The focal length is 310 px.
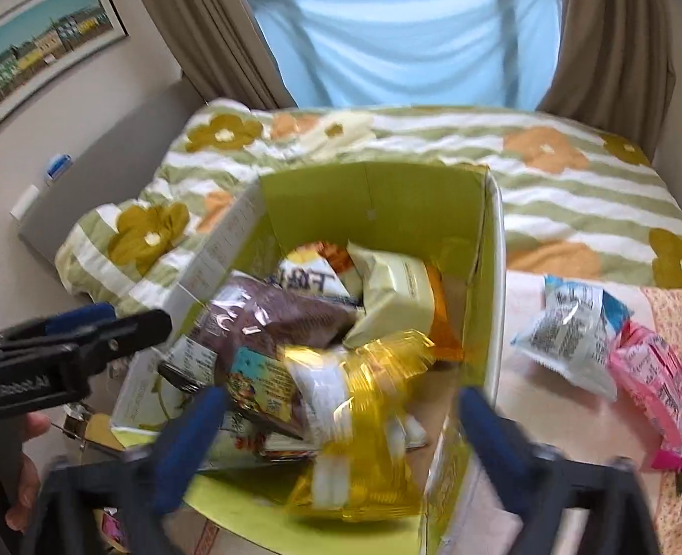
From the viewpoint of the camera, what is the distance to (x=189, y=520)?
0.670 ft

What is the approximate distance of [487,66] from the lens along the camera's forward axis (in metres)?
0.993

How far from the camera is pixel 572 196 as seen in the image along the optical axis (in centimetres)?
59.2

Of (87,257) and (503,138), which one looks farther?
(503,138)

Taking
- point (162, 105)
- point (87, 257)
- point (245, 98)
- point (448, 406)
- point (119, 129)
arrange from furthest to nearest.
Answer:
point (245, 98)
point (162, 105)
point (119, 129)
point (87, 257)
point (448, 406)

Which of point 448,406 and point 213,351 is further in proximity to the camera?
point 448,406

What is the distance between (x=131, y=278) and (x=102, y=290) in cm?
10.8

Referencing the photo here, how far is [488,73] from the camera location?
1.018 meters

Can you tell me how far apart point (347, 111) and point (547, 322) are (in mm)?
1062

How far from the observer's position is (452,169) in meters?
0.253

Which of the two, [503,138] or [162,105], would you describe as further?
[162,105]

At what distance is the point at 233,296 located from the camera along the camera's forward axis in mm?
192

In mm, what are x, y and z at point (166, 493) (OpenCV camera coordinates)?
(-47, 57, 57)

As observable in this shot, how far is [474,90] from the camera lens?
1109 mm

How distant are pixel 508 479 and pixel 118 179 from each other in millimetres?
1350

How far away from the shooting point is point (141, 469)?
58 millimetres

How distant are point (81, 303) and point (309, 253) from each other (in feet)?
3.703

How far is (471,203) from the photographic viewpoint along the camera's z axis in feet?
0.860

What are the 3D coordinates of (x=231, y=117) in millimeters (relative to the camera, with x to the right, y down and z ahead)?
(-449, -680, 1096)

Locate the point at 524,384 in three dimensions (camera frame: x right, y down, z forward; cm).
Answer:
(17.0, 9.4, 23.2)

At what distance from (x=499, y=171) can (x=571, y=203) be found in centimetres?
21.0

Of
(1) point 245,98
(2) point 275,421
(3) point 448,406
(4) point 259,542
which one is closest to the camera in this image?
(4) point 259,542

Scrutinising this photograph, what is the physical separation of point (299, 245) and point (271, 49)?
1.325 m
